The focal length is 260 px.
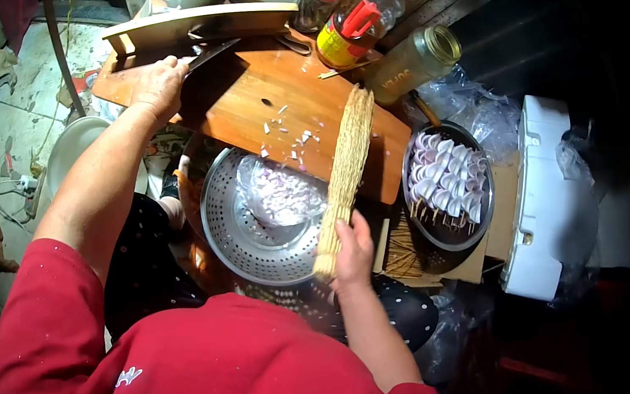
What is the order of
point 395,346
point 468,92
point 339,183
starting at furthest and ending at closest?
point 468,92 → point 339,183 → point 395,346

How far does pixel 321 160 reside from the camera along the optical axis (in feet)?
1.858

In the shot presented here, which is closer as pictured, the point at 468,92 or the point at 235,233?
the point at 235,233

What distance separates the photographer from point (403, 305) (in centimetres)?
44.4

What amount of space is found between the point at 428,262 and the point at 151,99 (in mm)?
922

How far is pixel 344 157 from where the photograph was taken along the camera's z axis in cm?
43.9

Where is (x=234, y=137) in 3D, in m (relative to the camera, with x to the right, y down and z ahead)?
(-0.163, -0.121, 0.505)

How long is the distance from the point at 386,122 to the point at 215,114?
0.407m

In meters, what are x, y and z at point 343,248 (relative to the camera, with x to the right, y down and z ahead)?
(0.041, 0.075, 0.374)

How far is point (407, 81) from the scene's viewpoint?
49.8 centimetres

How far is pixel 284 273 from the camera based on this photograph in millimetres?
572

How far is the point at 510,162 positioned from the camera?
28.19 inches

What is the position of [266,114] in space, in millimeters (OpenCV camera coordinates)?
(-103, -175, 527)

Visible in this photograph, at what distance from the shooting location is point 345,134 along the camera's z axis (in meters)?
0.450

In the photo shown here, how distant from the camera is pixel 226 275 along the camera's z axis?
74.4 centimetres

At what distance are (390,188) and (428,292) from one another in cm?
49.1

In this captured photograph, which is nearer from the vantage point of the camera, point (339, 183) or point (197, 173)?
point (339, 183)

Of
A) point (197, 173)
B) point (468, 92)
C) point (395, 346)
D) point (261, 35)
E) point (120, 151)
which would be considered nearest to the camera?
point (120, 151)

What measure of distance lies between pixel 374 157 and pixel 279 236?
1.003ft

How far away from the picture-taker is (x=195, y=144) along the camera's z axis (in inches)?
22.53

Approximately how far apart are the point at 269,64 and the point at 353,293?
0.493 m

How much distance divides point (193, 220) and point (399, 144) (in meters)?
0.540
